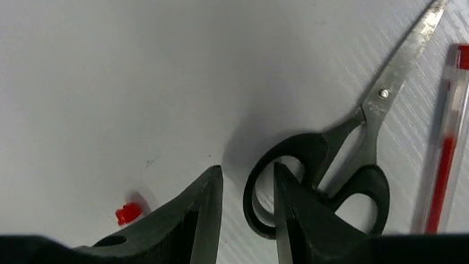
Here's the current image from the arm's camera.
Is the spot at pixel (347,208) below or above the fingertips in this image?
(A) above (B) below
(B) below

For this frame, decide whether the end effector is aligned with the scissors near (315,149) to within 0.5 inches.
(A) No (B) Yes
(A) No

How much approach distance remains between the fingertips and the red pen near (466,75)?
1.2 centimetres.

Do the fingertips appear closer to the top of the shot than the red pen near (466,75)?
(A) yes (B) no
(B) no

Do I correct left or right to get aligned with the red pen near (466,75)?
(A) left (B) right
(B) right

